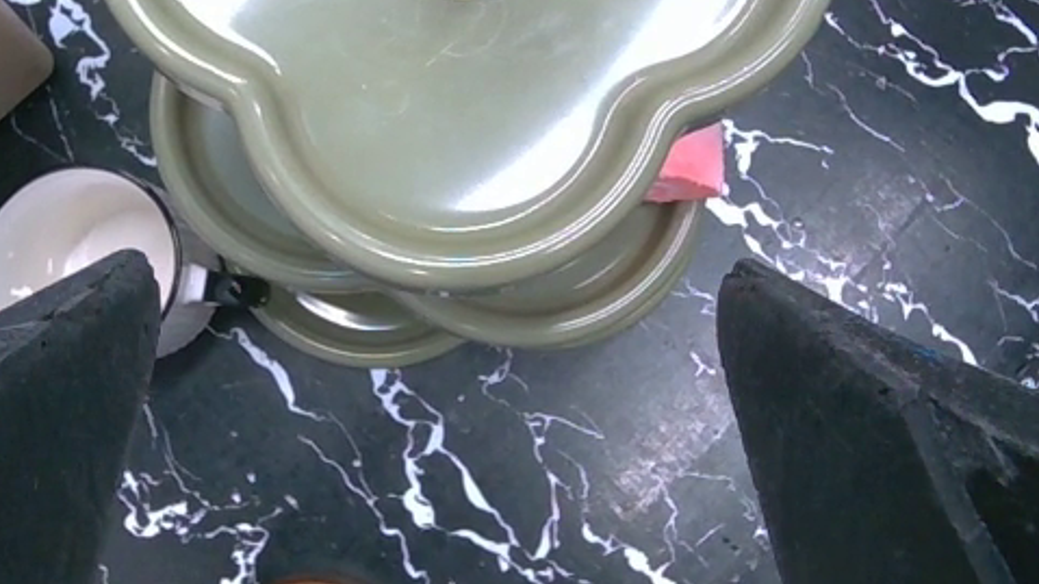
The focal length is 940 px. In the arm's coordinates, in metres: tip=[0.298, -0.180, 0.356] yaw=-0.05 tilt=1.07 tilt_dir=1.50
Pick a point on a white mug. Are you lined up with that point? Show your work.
White mug: at (68, 244)
Spot straight below the gripper: (429, 293)
Error right in the picture: about -0.151 m
Error up in the picture: about 0.029 m
Picture right, in the arm's axes = (cos(yaw), sin(yaw)) = (cos(-0.05), sin(-0.05)) = (0.999, -0.050)
Picture up, in the arm's axes = (-sin(yaw), cos(yaw)) = (0.050, 0.999)
Move = error right * picture right + error up * picture up = -0.151 * (0.999, -0.050) + 0.029 * (0.050, 0.999) = (-0.149, 0.037) m
Goal = tip + move = (0.298, -0.180) + (-0.149, 0.037) = (0.149, -0.143) m
Length of the move = sqrt((-0.149)^2 + 0.037^2) = 0.154 m
Lined up (within 0.02 m)? 0.154 >= 0.02, so no
